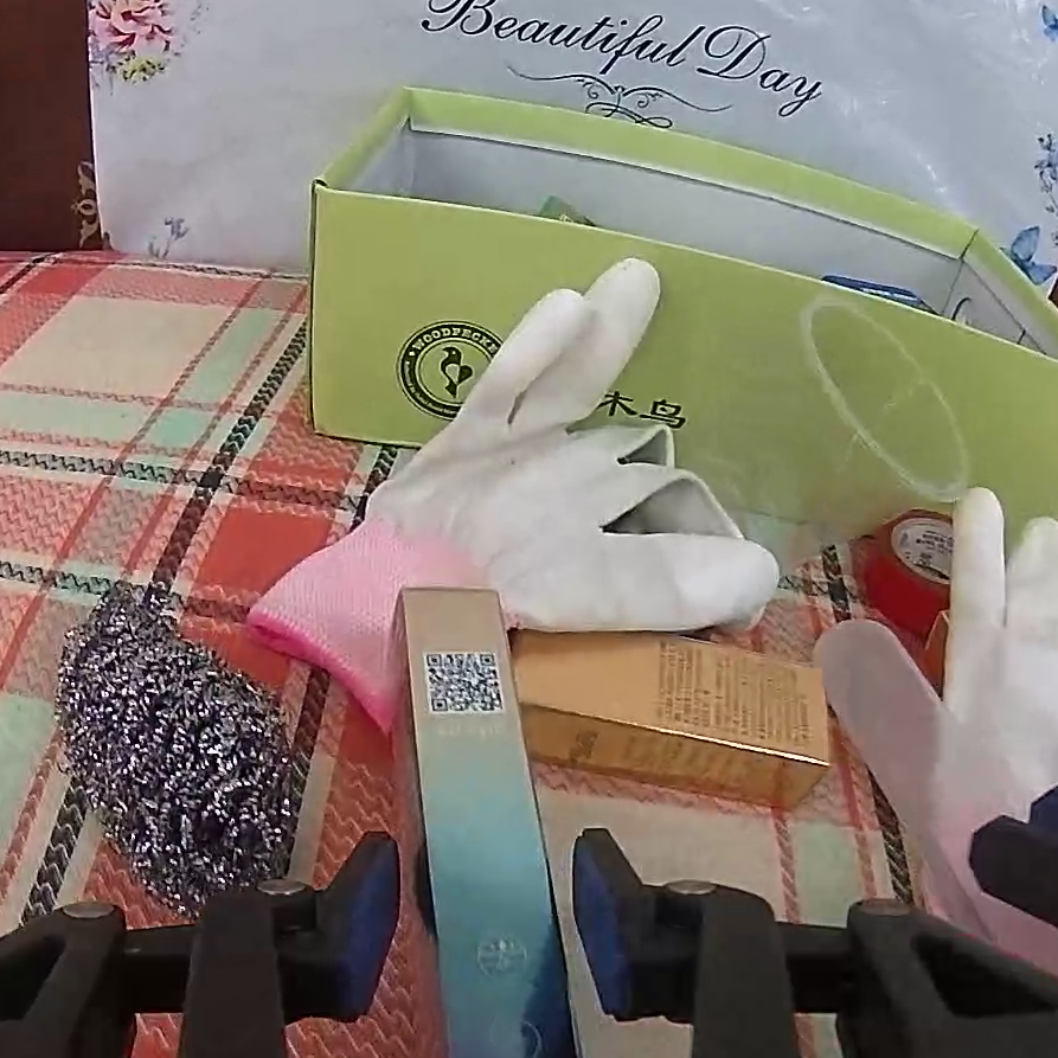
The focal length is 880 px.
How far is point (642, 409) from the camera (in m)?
0.27
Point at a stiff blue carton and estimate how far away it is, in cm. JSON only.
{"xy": [487, 829], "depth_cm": 13.4}
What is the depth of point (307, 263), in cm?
39.2
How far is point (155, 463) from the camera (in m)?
0.27
